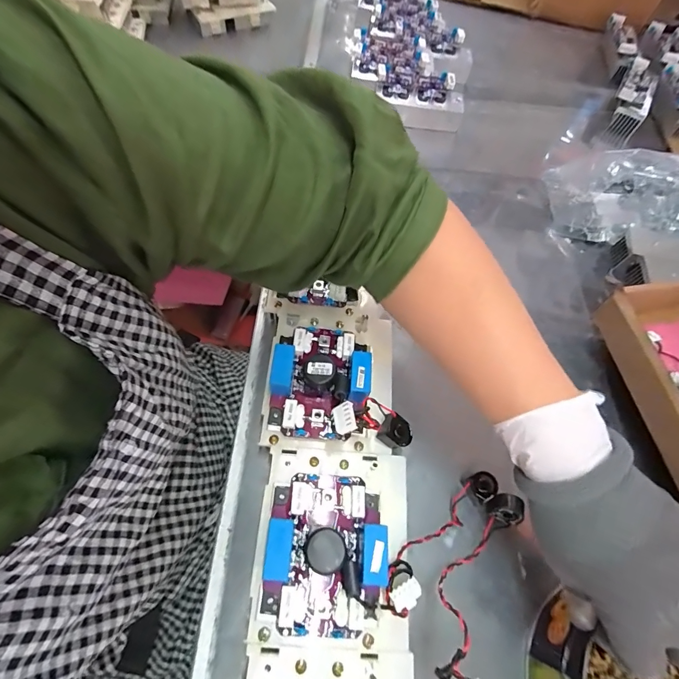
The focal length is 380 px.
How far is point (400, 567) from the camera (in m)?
0.28
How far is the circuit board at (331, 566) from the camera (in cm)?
26.6
